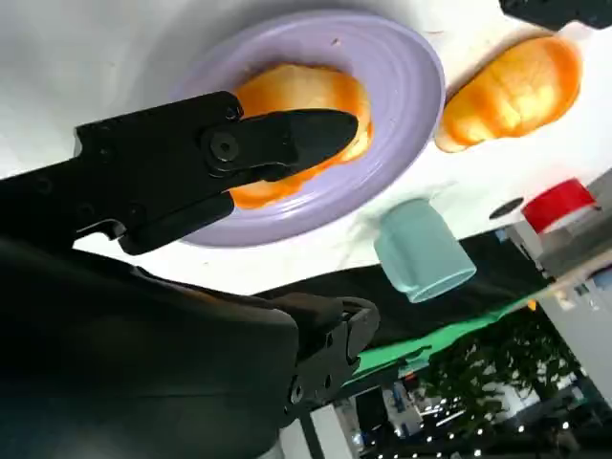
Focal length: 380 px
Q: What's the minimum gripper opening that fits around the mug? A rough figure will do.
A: 83 mm
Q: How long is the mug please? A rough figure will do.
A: 116 mm
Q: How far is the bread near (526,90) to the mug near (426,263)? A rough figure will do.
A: 188 mm
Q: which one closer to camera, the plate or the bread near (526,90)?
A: the plate
